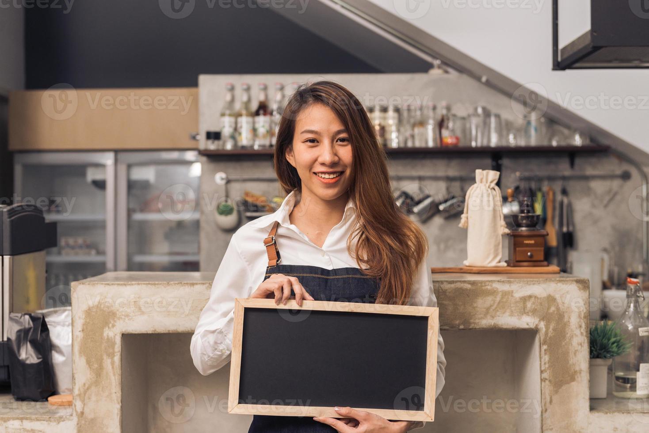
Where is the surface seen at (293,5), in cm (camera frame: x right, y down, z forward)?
(-25, -168, 456)

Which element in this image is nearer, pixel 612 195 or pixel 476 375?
pixel 476 375

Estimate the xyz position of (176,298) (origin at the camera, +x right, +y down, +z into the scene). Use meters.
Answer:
(-0.42, 0.24, 1.63)

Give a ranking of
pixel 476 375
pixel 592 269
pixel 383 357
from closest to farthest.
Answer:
1. pixel 383 357
2. pixel 476 375
3. pixel 592 269

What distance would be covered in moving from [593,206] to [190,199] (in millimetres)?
2829

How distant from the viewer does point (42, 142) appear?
13.1ft

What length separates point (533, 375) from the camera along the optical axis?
1.67 m

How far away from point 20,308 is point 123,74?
3.30 metres

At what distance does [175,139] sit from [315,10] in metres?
1.41

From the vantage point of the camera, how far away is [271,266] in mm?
1298

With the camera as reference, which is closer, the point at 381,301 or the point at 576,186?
the point at 381,301

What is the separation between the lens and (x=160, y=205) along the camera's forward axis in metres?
4.14

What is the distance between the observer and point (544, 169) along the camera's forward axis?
390 cm

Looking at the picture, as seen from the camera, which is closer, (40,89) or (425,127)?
(425,127)

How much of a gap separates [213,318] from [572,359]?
1019 millimetres

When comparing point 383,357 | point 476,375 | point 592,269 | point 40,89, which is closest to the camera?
point 383,357

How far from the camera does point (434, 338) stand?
1250 millimetres

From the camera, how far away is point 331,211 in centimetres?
137

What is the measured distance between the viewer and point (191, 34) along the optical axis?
15.8 ft

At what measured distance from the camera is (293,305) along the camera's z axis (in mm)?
1214

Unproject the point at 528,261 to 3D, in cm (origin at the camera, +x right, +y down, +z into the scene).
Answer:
(65, 14, 183)

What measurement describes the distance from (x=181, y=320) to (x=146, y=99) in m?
2.71

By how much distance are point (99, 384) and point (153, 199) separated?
105 inches
